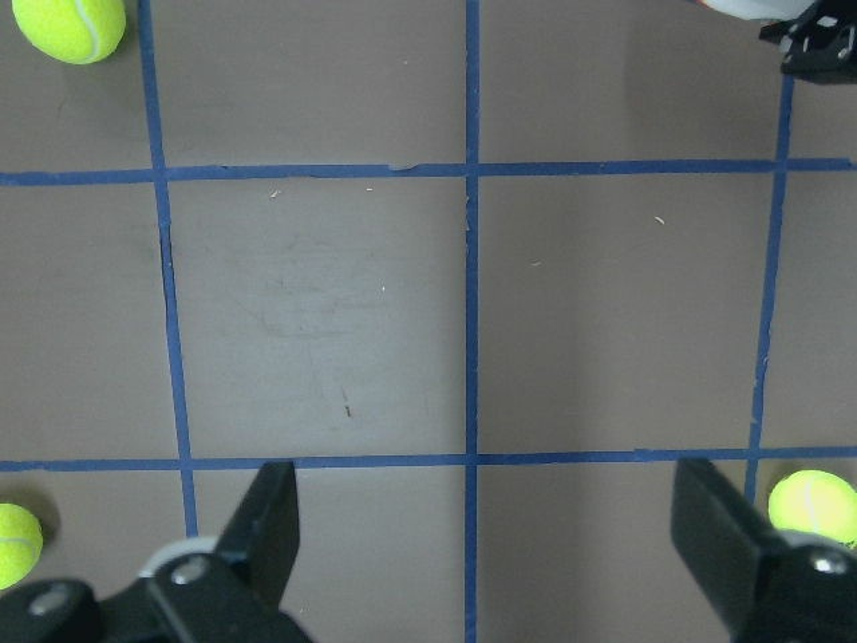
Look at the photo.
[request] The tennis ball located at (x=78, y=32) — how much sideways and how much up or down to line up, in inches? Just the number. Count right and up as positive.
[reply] [-10.1, 6.7]
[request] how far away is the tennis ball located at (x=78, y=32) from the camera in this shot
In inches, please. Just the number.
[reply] 16.2
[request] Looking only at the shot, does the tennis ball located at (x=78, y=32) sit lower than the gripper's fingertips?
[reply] no
